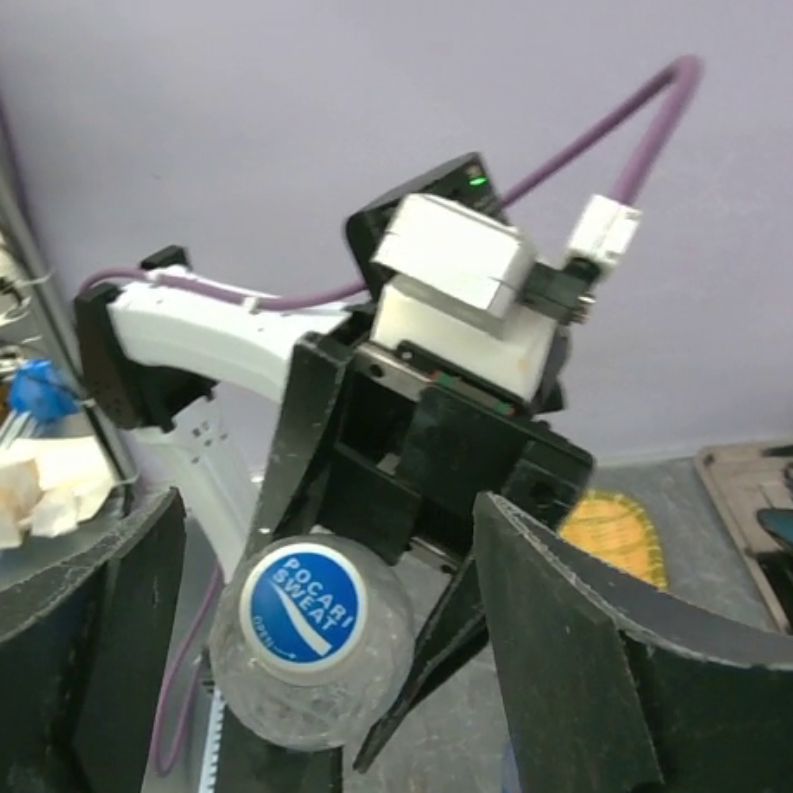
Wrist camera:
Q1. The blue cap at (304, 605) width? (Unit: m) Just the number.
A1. 0.029

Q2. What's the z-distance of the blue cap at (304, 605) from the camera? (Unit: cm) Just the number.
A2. 14.9

